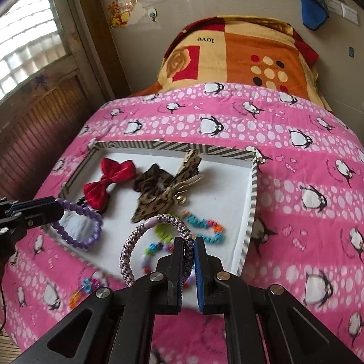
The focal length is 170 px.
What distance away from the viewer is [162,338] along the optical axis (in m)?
0.139

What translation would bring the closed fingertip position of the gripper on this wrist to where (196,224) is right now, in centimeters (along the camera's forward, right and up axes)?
(9.6, 1.6, -0.6)

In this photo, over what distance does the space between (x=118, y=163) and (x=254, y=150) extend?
25.5 centimetres

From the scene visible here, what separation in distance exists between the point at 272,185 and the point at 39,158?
0.669m

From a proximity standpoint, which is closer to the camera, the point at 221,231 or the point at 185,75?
the point at 221,231

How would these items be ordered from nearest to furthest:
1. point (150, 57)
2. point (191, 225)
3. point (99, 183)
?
point (191, 225), point (99, 183), point (150, 57)

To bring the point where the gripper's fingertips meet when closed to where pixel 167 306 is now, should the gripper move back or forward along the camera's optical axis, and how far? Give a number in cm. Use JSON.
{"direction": "back", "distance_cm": 6.4}

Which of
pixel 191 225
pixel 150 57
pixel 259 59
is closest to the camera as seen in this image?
pixel 191 225

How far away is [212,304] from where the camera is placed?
0.196 feet

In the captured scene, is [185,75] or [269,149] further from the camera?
[185,75]

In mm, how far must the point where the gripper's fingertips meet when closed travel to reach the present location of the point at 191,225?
104

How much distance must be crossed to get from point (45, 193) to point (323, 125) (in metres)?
0.693

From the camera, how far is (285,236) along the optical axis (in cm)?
19.4

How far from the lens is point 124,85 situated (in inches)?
29.11

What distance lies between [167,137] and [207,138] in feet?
0.275

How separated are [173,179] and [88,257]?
182 millimetres

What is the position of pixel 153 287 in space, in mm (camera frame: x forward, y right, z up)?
(68, -13, -48)

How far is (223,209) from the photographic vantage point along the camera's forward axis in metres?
0.235

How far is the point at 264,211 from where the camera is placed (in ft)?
0.736

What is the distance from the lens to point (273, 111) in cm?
33.7

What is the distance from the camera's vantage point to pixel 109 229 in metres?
0.245

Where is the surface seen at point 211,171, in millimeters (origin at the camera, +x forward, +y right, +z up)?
(281, 48, 18)

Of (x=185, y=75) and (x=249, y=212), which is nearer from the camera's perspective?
(x=249, y=212)

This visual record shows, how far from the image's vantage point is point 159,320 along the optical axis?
15.5 cm

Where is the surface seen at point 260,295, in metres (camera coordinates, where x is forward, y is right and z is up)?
(0.063, 0.038, -0.053)

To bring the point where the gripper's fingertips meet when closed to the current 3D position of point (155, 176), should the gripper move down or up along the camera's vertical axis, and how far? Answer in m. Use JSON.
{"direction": "up", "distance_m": 0.057}

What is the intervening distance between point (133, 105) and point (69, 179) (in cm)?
30.4
